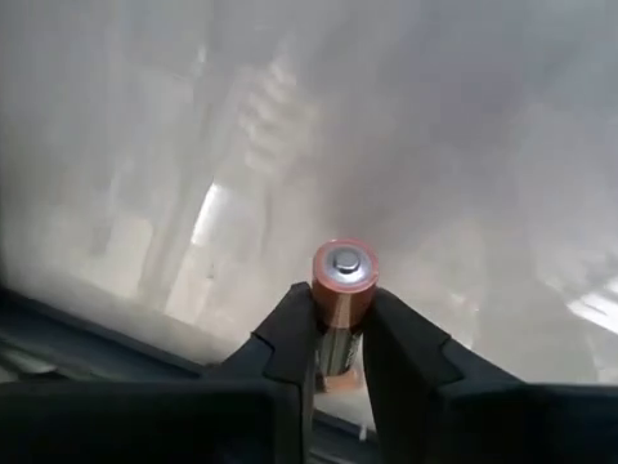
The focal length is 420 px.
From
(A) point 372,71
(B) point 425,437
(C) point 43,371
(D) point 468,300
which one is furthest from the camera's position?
(C) point 43,371

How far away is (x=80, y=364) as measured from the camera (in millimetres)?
166

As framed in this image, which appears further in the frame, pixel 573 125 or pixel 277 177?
pixel 277 177

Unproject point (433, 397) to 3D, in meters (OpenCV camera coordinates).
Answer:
(0.018, 0.024, 0.060)

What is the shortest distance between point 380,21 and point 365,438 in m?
0.19

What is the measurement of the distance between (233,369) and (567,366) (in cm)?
13.2

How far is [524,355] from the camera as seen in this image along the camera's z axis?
0.473ft

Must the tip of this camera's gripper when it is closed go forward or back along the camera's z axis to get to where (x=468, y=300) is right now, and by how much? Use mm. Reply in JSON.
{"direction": "forward", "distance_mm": 20}

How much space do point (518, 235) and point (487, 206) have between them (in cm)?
1.3

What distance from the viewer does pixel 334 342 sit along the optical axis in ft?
0.32

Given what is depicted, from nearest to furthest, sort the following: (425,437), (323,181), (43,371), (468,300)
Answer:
(425,437) < (323,181) < (468,300) < (43,371)

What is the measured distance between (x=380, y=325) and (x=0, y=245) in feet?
0.47

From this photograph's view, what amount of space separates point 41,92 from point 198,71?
43 millimetres

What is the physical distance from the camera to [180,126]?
10.1 centimetres

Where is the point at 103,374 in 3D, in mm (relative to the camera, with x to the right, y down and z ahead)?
(-85, 59, 168)

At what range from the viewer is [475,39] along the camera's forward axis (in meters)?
0.08

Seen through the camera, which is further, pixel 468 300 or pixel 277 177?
pixel 468 300

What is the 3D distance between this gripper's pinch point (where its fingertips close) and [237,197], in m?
0.04

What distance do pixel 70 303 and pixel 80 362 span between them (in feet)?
0.08

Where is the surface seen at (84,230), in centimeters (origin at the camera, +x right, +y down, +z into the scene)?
(-7.4, -0.1, 13.5)

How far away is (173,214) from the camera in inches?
4.86

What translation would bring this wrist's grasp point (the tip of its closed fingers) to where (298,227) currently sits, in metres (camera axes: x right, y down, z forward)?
(-0.011, -0.021, 0.010)

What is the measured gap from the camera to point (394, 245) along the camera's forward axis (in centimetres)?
11.8

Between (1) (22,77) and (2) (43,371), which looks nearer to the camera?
(1) (22,77)

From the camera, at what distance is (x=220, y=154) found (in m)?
0.10

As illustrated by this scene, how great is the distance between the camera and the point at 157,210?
0.12 meters

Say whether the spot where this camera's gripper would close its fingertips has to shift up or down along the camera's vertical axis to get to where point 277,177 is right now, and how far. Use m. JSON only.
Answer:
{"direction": "up", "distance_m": 0.034}
